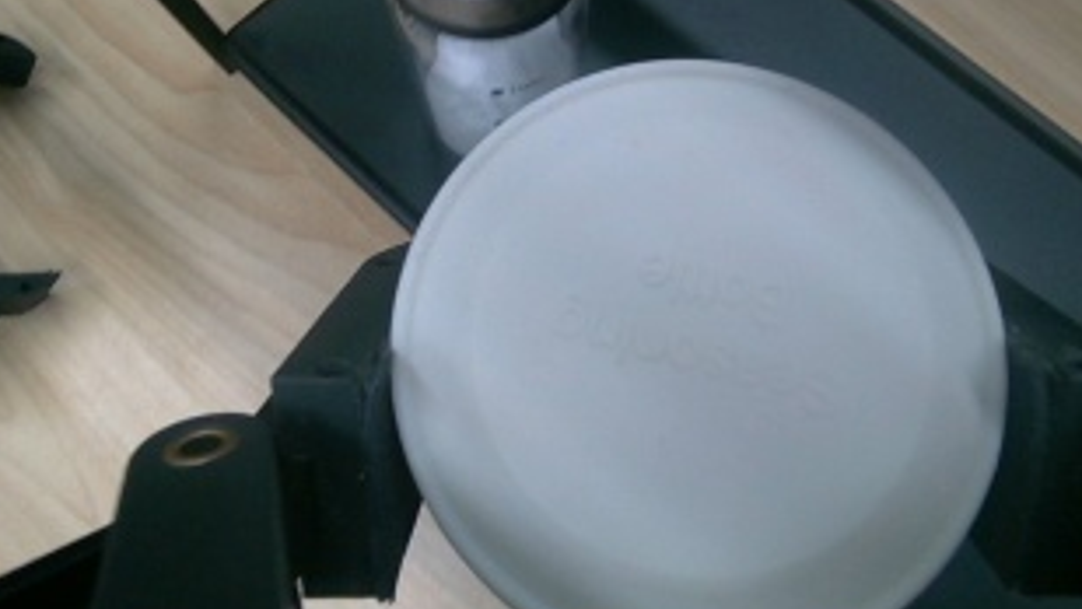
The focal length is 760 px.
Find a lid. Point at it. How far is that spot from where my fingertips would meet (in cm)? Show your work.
Where the fingertips would meet: at (654, 279), depth ≈ 11.2 cm
Lid: at (702, 365), depth ≈ 7.6 cm
Ahead = object depth - fingertip depth = 7.6 - 11.2 = -3.6 cm
Right of the fingertips ≈ 0.2 cm
Down from the fingertips ≈ 0.7 cm
Straight-line distance = √(ahead² + right² + down²) = √((-3.6)² + 0.2² + 0.7²) = 3.7 cm
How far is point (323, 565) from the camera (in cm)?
7.3
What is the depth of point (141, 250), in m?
0.297
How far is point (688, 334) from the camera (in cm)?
7.7
